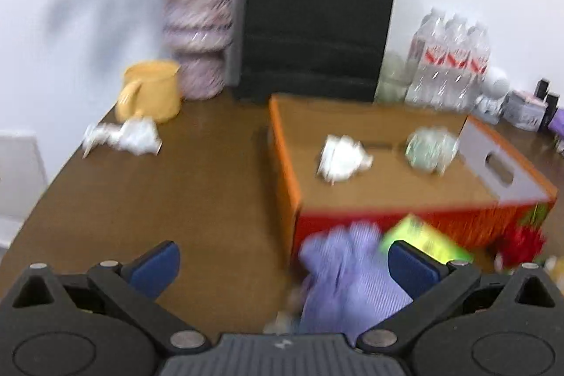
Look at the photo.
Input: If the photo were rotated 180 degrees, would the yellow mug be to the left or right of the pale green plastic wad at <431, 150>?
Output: Right.
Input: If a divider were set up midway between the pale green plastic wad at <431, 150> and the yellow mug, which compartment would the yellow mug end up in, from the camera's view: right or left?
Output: Left.
